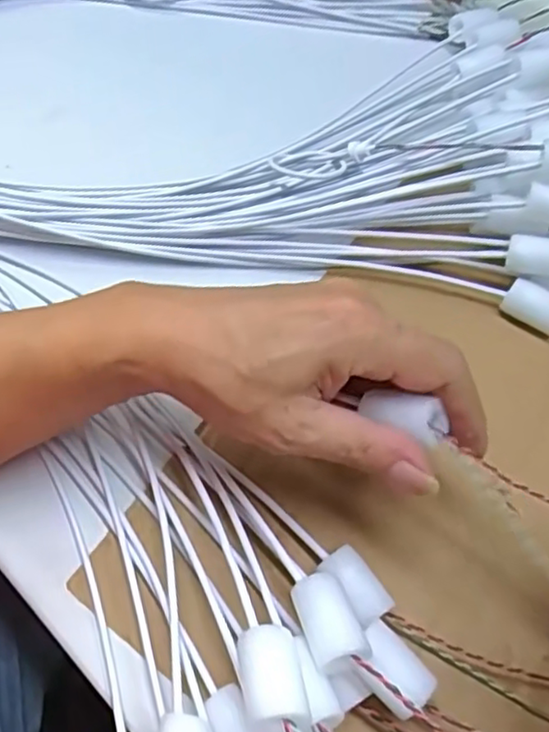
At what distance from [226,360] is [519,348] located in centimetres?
21.2

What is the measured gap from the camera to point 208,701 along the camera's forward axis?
269 mm

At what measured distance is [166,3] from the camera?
56.9 centimetres

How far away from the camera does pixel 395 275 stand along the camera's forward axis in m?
0.410

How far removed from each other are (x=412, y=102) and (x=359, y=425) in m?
0.311

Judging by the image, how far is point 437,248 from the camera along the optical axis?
40.9 centimetres

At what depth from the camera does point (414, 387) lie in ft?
0.888

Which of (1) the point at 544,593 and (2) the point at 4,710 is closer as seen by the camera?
(1) the point at 544,593

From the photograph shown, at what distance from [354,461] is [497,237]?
0.198 m

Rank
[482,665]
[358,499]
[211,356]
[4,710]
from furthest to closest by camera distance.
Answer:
[4,710], [358,499], [482,665], [211,356]

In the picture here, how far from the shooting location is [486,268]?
0.401 m

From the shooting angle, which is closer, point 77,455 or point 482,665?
point 482,665

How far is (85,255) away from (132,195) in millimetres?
52

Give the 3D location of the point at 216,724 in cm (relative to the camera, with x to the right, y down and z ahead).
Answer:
(-2.5, 14.4, 26.4)

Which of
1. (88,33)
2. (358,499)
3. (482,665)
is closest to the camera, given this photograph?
(482,665)

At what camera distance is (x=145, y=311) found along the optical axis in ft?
0.896

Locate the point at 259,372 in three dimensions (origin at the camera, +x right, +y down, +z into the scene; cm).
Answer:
(-0.7, 0.2, 25.6)

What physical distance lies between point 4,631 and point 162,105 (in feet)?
1.642

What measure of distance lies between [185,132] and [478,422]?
49.6 cm

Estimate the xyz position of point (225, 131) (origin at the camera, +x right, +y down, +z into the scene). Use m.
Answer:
(-0.052, -0.240, 0.659)

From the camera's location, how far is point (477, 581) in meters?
0.325

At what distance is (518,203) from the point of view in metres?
0.388

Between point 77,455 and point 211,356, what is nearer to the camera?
point 211,356
